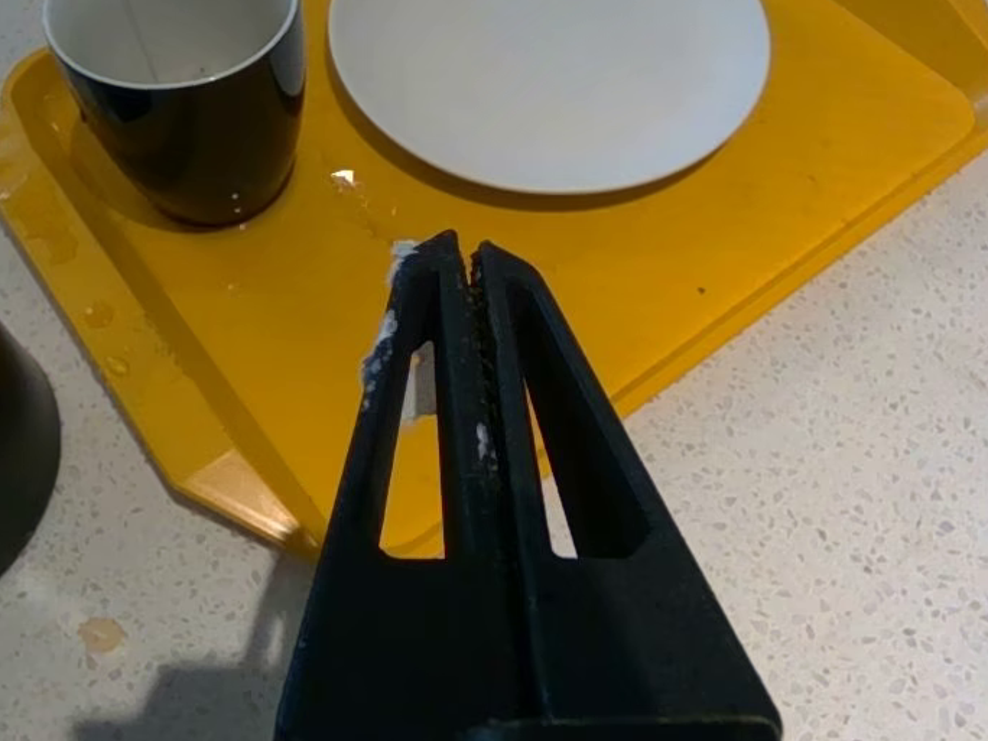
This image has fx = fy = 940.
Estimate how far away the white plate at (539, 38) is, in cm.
43.8
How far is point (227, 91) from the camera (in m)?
0.321
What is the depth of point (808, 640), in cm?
31.4
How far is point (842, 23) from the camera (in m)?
0.464
